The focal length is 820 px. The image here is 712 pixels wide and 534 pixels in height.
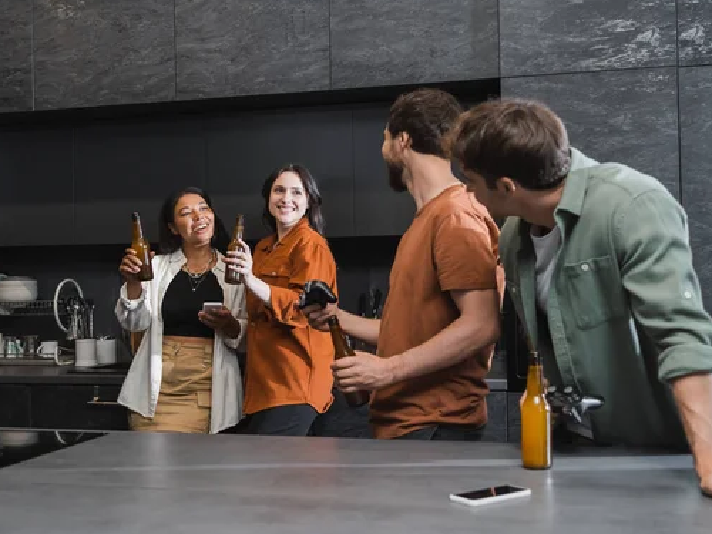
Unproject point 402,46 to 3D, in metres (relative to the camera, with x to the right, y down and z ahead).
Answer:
(0.18, -0.86, 3.21)

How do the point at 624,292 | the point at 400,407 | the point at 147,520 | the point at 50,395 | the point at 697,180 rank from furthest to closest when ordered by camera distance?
the point at 50,395 → the point at 697,180 → the point at 400,407 → the point at 624,292 → the point at 147,520

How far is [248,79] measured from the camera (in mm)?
3381

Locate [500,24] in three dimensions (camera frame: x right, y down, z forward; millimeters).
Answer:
(533, -893, 3030)

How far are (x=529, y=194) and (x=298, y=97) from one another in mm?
2100

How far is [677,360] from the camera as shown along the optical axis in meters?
1.23

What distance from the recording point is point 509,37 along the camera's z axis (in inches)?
119

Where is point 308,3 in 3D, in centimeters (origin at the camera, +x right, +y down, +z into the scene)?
(-19, -106, 332)

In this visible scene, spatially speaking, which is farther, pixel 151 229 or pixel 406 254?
pixel 151 229

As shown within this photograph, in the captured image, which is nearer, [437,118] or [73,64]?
[437,118]

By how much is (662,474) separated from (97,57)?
3033mm

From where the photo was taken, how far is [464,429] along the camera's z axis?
5.87 feet

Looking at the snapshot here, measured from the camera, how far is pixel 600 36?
9.63ft

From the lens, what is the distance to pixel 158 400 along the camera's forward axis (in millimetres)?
2657

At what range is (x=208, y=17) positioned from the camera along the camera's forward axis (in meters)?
3.42

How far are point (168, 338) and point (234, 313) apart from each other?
0.23 m

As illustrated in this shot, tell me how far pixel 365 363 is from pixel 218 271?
4.14 feet

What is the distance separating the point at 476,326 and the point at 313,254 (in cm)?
99

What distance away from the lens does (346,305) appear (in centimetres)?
383

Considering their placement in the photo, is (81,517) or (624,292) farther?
(624,292)

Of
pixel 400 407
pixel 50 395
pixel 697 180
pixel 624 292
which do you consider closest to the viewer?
pixel 624 292

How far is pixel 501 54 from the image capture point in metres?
3.03

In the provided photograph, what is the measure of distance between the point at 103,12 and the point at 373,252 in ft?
5.16
